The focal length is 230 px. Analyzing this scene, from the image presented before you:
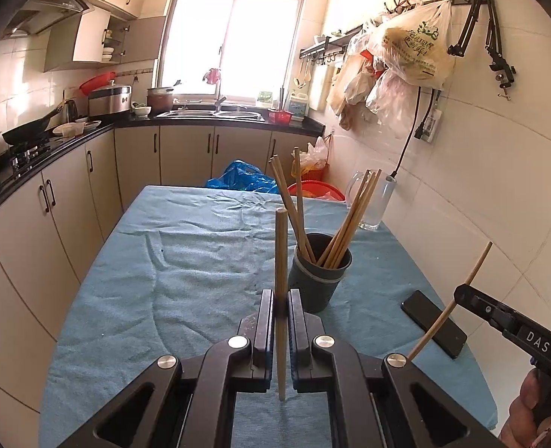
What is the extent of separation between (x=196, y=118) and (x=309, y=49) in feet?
3.19

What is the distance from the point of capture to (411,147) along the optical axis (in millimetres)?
677

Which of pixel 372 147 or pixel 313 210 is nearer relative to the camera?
pixel 313 210

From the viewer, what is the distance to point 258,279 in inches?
14.99

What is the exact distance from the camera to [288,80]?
168.0 centimetres

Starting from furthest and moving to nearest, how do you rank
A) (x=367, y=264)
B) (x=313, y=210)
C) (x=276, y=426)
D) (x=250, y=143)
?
1. (x=250, y=143)
2. (x=313, y=210)
3. (x=367, y=264)
4. (x=276, y=426)

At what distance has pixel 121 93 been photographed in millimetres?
1095

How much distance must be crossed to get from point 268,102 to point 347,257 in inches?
73.33

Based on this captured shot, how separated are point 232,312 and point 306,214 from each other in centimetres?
35.8

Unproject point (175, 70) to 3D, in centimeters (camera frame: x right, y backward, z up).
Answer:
(-87.9, -155.9, 135.3)

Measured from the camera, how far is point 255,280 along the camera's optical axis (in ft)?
1.24

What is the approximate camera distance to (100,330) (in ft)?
0.74

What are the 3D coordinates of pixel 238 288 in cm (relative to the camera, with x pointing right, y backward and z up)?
(-6.0, -35.6, -10.2)

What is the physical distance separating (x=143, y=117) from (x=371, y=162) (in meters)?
1.47

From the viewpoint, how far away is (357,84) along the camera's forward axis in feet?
2.80

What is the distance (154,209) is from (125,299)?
270 millimetres

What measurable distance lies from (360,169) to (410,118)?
1.327 feet

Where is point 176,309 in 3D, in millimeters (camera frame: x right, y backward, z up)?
(-145, -297, -122)

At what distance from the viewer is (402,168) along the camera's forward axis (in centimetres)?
73.1

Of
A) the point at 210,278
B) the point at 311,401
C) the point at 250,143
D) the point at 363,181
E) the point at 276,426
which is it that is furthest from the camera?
the point at 250,143

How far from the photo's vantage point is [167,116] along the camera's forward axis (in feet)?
4.42

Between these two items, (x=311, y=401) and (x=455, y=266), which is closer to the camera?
(x=311, y=401)

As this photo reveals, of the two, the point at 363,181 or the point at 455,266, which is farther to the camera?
the point at 455,266
